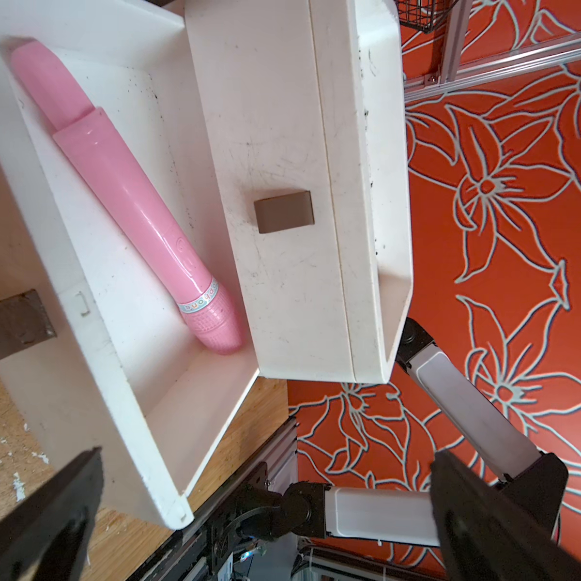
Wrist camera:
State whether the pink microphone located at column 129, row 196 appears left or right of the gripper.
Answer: Left.
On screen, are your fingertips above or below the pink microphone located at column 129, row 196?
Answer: Below.
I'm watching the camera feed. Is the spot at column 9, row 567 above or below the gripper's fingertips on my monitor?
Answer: Below.
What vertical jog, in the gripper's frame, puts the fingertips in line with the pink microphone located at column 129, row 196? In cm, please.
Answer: Up 4.1 centimeters.
